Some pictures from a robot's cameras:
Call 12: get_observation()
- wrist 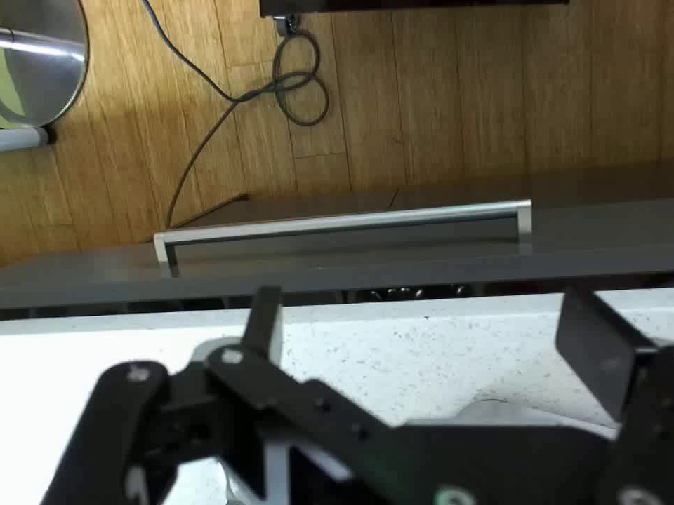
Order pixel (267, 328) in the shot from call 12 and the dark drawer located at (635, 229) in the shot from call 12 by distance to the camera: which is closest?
pixel (267, 328) in the shot from call 12
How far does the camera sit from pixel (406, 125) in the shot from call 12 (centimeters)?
120.6 cm
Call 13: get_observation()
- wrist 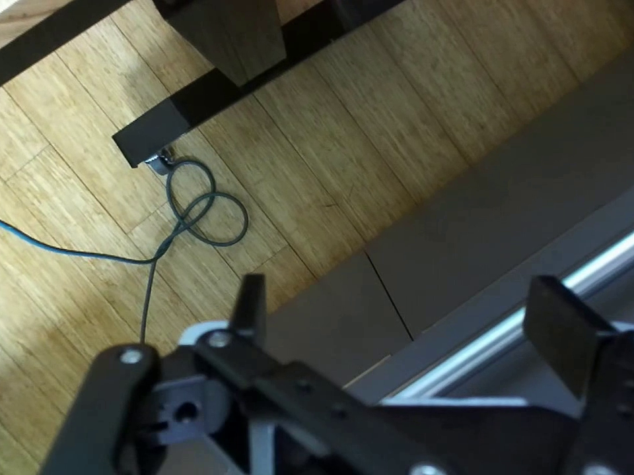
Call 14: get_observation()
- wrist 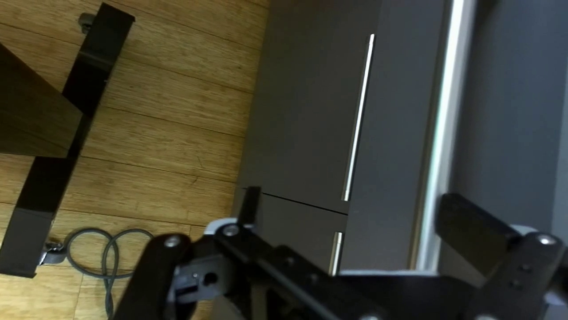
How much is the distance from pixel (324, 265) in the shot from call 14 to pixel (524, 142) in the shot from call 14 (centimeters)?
26.8 cm
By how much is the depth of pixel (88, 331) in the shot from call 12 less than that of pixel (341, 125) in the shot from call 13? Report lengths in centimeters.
58.4 cm
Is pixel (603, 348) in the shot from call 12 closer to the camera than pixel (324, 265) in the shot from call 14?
yep
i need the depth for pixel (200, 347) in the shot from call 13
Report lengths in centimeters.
11.1 cm
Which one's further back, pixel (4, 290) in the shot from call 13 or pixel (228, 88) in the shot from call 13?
pixel (4, 290) in the shot from call 13
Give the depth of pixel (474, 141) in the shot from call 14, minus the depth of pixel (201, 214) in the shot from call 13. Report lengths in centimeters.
-86.0 cm
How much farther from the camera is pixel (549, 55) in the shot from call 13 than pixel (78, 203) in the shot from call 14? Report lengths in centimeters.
18.4 cm
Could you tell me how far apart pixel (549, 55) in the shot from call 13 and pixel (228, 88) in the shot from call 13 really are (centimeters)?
64.7 cm
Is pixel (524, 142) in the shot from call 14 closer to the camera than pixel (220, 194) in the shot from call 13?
yep
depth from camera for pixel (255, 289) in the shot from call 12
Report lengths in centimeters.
44.6 cm
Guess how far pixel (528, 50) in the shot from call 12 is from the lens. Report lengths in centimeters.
111.4 cm
